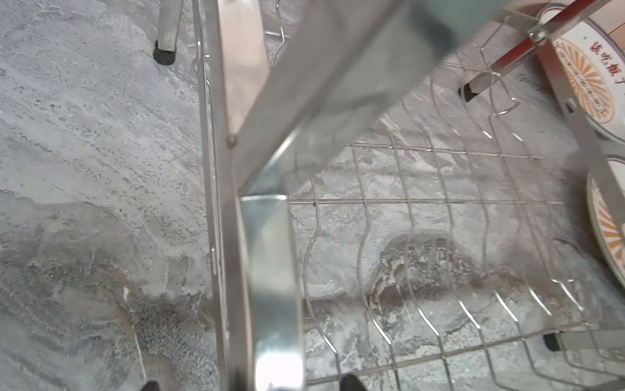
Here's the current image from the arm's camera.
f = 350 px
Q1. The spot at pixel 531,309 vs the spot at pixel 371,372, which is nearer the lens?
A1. The spot at pixel 371,372

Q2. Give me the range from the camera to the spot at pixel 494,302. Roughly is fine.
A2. 32 centimeters

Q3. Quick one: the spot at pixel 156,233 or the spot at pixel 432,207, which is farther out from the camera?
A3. The spot at pixel 432,207

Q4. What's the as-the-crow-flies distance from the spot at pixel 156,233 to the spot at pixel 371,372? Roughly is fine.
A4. 16 centimeters

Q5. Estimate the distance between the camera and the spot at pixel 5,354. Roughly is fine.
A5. 14 centimeters

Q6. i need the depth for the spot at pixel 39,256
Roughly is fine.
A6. 16 centimeters

